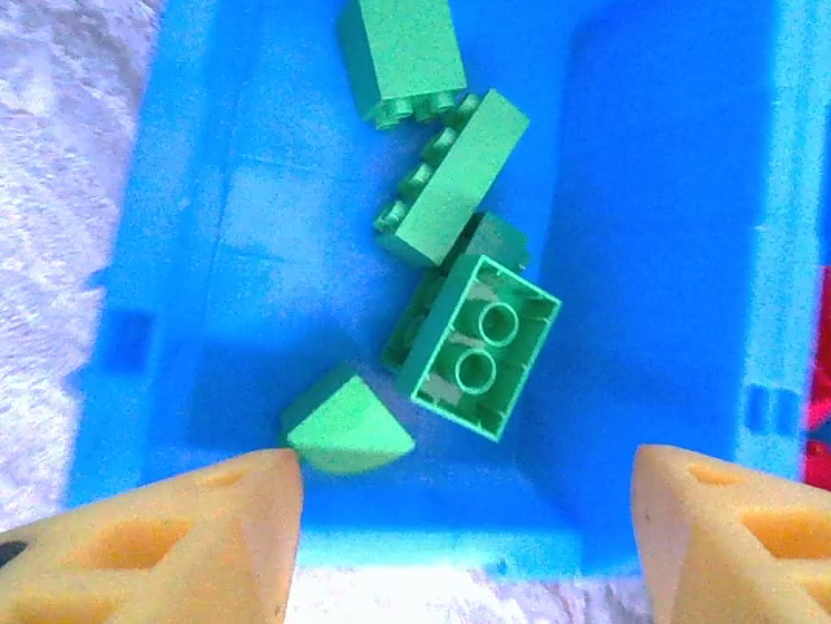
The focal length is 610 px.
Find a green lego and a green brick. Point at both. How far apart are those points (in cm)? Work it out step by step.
Green lego: pixel (402, 53), depth ≈ 20.2 cm
Green brick: pixel (481, 339), depth ≈ 18.6 cm
Difference in the image plane ≈ 9.6 cm
Depth difference = 20.2 - 18.6 = 1.6 cm
Distance = √(difference in the image plane² + depth difference²) = √(9.6² + 1.6²) = 9.7 cm
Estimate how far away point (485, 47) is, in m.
0.247
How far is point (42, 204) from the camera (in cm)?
19.4
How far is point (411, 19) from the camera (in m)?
0.203
